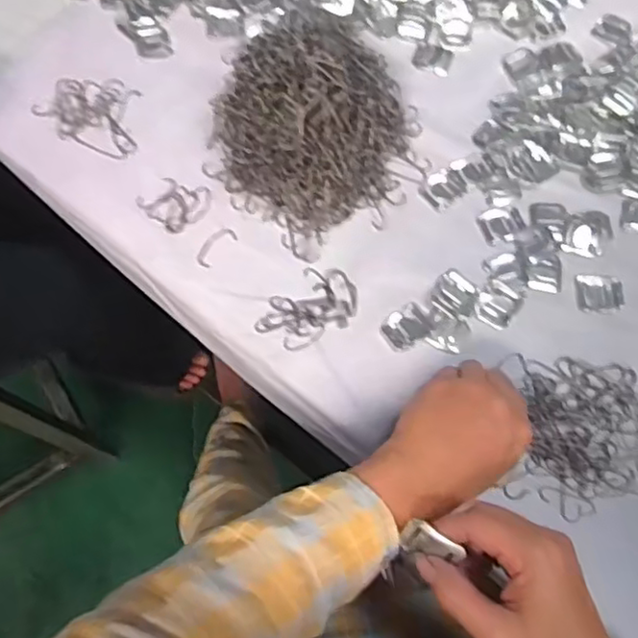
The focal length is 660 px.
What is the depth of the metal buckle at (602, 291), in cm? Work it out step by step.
Edges: (575, 293), (623, 293)
Actual size ≈ 3.9 cm
Size in pixels = 623 − 575 = 48 px
Distance from the camera = focal length × actual size / size in pixels = 660 × 3.9 / 48 = 53.6 cm
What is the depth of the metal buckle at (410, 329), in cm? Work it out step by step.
Edges: (384, 339), (430, 311)
Actual size ≈ 4.3 cm
Size in pixels = √((430 − 384)² + (339 − 311)²) = 54 px
Distance from the camera = focal length × actual size / size in pixels = 660 × 4.3 / 54 = 52.6 cm
